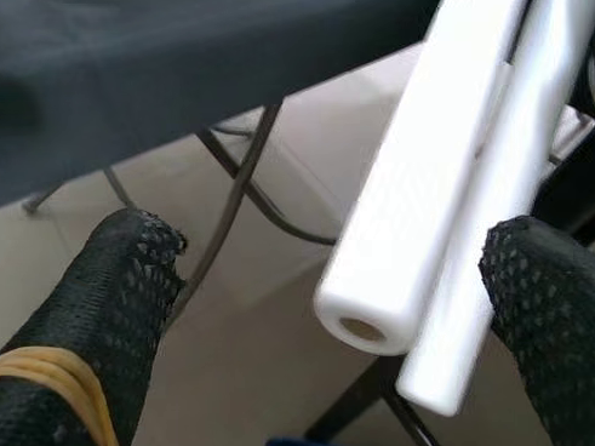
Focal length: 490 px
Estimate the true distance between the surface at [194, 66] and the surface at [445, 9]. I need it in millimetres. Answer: Just about 106 mm.
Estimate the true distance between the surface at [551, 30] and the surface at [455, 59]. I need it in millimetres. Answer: Just about 77 mm.
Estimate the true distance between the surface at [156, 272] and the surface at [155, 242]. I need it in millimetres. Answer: Just about 6 mm.
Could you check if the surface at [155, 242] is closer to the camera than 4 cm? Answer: no
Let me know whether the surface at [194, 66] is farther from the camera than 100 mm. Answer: yes
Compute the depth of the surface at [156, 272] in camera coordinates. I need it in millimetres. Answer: That's 85 mm.
